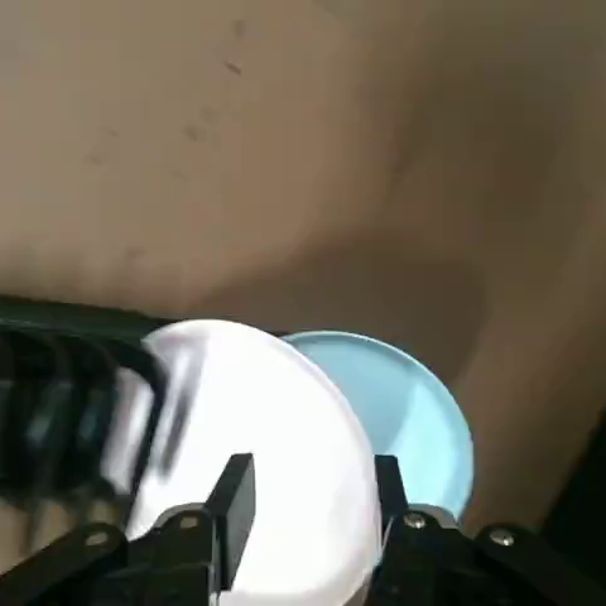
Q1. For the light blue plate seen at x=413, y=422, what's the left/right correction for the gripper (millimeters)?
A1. right 57 millimeters

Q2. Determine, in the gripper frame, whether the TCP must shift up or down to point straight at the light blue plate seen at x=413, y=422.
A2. down

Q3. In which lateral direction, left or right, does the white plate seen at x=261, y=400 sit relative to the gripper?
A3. left

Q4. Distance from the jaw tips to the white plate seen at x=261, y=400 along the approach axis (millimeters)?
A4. about 110 millimeters

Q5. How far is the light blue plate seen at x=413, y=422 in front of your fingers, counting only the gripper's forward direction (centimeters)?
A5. about 18.7 centimeters

